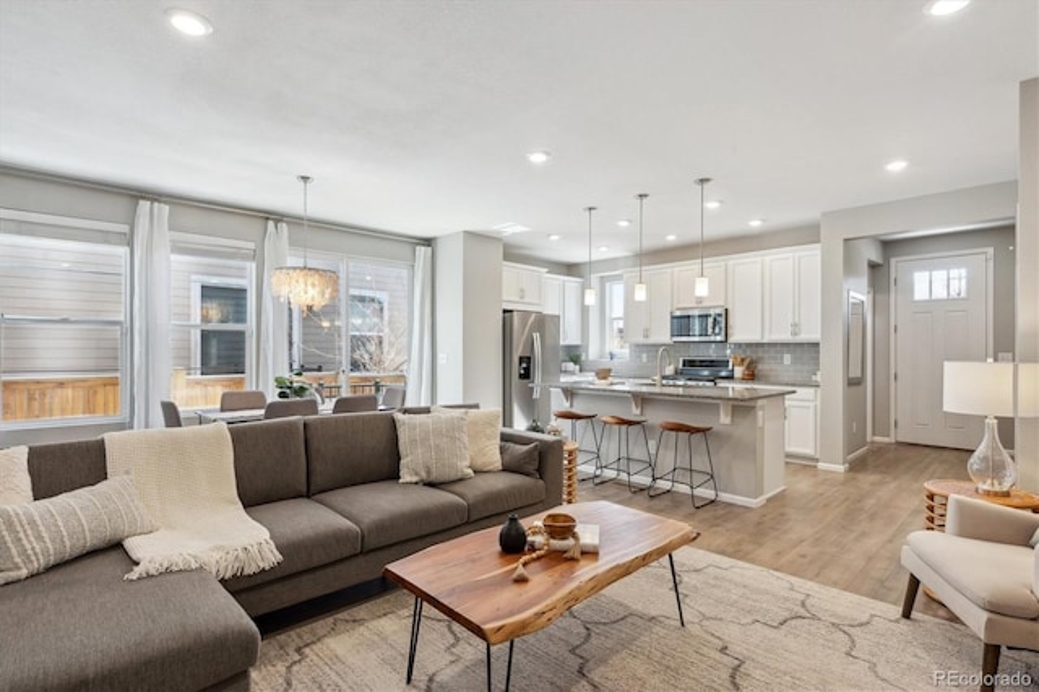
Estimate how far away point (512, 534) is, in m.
2.15
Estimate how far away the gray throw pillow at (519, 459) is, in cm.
346.7
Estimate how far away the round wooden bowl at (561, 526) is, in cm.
215.2
